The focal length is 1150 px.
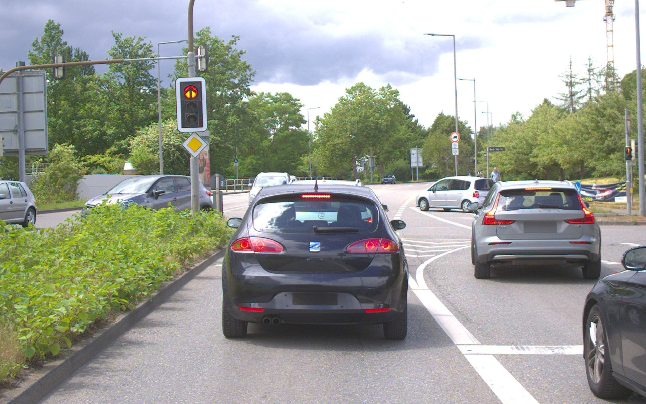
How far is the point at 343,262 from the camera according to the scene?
10.2 metres

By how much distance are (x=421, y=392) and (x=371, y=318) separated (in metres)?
1.50

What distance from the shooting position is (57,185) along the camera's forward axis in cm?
7183

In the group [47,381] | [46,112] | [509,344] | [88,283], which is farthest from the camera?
[46,112]

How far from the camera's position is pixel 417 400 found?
808cm

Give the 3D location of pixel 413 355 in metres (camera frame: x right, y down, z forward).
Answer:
(0.81, 1.37, 10.15)

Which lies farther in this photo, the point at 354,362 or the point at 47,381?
the point at 354,362

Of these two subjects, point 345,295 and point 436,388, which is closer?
point 436,388

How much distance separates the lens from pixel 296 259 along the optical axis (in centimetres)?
1017

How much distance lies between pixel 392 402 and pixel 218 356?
239cm

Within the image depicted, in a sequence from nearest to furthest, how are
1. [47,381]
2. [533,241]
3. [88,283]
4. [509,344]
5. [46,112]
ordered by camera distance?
1. [47,381]
2. [509,344]
3. [88,283]
4. [533,241]
5. [46,112]

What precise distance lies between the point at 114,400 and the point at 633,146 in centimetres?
4807

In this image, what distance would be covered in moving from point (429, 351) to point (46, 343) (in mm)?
3586

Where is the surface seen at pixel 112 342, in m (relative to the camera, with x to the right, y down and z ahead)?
(-1.81, 1.25, 10.06)

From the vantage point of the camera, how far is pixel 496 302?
14.4 metres

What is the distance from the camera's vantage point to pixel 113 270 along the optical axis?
11706mm

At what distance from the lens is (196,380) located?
8.71m

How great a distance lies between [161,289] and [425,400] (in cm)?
437

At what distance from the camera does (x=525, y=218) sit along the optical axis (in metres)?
16.3

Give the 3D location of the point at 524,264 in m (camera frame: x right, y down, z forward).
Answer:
(2.95, 0.95, 16.69)

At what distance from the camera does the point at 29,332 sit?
846cm

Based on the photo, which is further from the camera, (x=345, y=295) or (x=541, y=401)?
(x=345, y=295)

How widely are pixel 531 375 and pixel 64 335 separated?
143 inches
